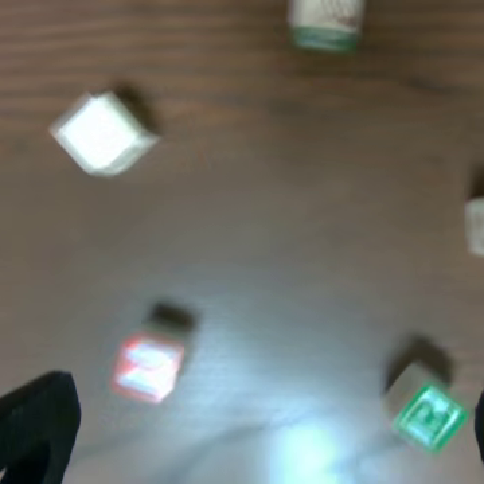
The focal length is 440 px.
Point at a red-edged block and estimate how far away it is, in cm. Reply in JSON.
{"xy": [149, 363], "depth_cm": 23.3}
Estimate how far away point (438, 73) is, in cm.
24.3
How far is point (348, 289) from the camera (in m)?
0.256
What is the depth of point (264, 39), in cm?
24.6
